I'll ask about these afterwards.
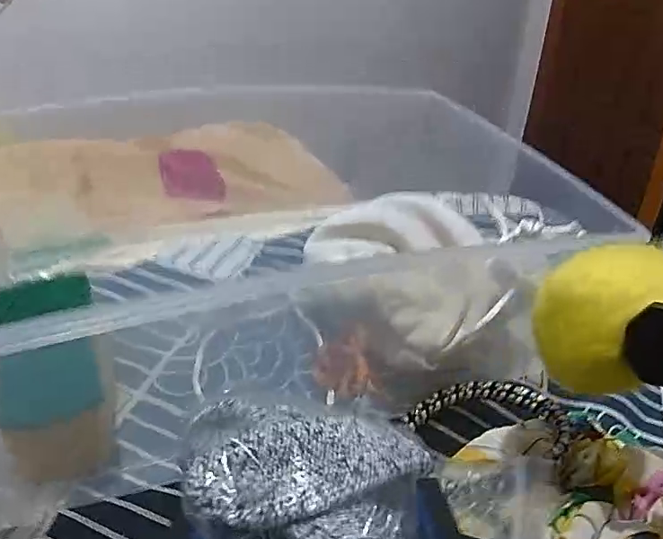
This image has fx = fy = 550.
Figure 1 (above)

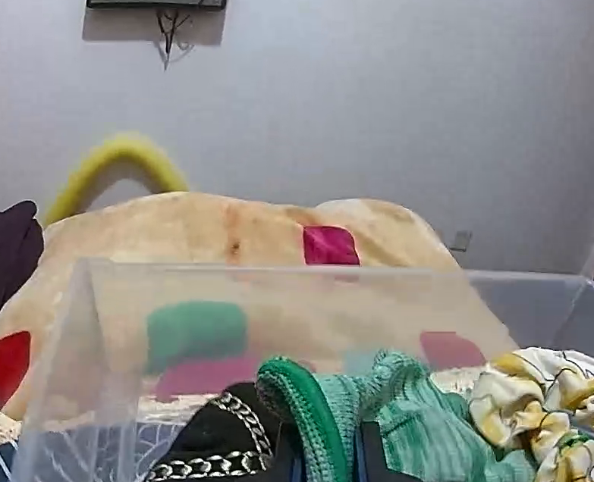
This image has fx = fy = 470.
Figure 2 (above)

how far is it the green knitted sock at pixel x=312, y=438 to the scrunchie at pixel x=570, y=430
8.9 cm

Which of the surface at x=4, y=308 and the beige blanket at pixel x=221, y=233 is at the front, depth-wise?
the surface at x=4, y=308

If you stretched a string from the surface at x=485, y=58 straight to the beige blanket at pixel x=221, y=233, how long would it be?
133.5 cm

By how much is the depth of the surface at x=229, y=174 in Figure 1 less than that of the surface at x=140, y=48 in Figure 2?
97.4 cm

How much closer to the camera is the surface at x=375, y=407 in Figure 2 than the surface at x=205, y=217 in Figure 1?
16.2 cm

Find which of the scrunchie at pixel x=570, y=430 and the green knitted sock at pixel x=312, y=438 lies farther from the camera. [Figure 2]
the scrunchie

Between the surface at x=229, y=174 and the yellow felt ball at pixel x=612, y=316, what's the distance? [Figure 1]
20.6 cm

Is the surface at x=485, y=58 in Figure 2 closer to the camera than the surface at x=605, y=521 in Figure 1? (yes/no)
no

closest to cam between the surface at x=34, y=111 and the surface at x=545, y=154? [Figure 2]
the surface at x=34, y=111

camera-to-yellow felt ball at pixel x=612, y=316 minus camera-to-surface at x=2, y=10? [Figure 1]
-99.0 cm

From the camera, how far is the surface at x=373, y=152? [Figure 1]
31.2 cm

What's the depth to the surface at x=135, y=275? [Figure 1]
23.9 cm

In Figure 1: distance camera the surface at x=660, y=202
122.2 cm

